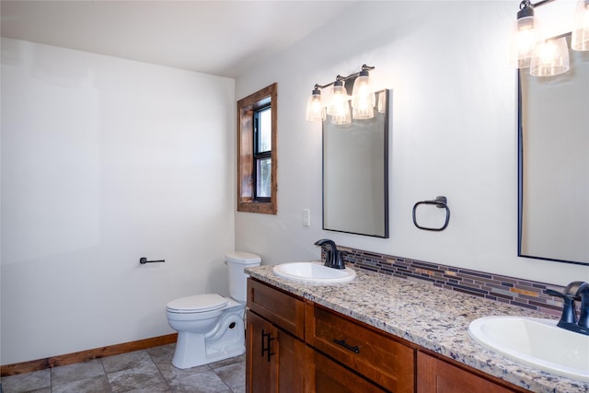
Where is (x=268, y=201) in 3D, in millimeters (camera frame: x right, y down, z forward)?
(-230, 40, 3191)

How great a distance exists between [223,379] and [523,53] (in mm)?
2534

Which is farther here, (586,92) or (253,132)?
(253,132)

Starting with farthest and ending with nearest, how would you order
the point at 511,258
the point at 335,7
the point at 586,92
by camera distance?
1. the point at 335,7
2. the point at 511,258
3. the point at 586,92

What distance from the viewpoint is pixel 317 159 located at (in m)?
2.38

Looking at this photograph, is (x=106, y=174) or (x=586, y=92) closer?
(x=586, y=92)

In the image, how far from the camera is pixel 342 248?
215 centimetres

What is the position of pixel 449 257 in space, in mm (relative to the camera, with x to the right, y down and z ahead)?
(667, 261, 1567)

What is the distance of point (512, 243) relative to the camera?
135 cm

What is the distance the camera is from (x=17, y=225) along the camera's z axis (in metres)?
2.63

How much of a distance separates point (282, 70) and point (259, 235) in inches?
52.8

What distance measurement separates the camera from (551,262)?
1236 mm

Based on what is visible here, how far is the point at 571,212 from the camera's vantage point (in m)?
1.19

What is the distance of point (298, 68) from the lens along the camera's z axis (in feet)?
8.48

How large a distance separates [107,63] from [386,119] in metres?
2.36

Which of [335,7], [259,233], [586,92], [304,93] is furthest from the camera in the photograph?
[259,233]

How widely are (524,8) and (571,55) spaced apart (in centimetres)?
22

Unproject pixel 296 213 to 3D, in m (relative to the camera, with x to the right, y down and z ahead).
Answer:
(0.02, 0.12, 2.61)

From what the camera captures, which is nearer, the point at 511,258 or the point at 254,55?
the point at 511,258

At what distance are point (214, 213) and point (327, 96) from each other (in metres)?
1.68

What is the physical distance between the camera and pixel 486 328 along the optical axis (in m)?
1.10

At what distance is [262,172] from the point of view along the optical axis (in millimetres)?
3312

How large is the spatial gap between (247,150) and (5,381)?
8.16 ft
